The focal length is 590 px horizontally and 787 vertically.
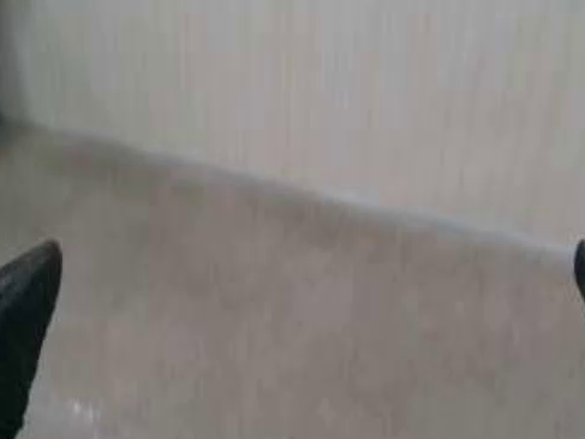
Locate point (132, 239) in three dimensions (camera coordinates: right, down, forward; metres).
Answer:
(-0.230, 0.022, 0.829)

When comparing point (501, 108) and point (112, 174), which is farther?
point (112, 174)

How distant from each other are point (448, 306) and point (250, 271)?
0.262 meters

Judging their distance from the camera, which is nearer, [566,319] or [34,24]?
[566,319]

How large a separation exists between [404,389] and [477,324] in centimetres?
14.2

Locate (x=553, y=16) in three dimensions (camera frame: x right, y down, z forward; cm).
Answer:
(31.4, -18.4, 72.8)

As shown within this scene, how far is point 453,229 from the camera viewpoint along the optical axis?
0.884m

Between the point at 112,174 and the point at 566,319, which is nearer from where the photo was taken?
the point at 566,319

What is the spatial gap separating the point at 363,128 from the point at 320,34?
0.120 m

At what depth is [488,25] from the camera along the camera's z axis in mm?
757

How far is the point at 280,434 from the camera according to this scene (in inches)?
23.58

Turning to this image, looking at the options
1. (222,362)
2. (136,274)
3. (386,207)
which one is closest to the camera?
(222,362)

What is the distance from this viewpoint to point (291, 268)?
0.801 m

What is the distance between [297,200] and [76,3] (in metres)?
0.434

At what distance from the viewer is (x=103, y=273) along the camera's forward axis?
773 mm

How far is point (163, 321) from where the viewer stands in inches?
28.11

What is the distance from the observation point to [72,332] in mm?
691

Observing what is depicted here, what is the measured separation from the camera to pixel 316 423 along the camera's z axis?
0.612m

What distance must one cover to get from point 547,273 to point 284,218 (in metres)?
0.374

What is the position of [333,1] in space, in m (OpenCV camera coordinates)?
(0.054, -0.221, 0.810)

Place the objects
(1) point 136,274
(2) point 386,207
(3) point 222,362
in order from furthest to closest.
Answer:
(2) point 386,207 > (1) point 136,274 > (3) point 222,362

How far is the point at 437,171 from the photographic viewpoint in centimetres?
85.7

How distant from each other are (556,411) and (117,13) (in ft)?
2.469
